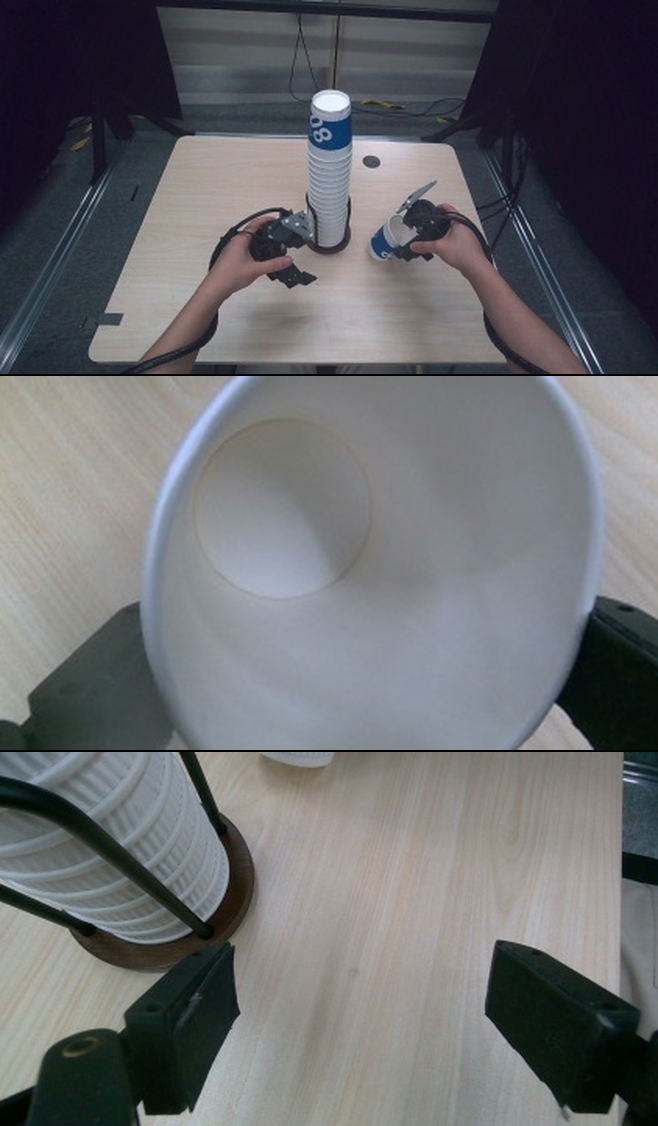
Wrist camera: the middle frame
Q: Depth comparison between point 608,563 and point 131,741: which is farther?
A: Point 608,563.
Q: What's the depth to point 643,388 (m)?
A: 0.196 m.
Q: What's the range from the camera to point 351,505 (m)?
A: 0.152 m.
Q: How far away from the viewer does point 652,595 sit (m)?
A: 0.184 m.
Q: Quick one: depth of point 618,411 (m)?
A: 0.194 m.
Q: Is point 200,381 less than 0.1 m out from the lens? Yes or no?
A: No.
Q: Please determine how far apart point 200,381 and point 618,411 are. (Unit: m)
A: 0.156 m.
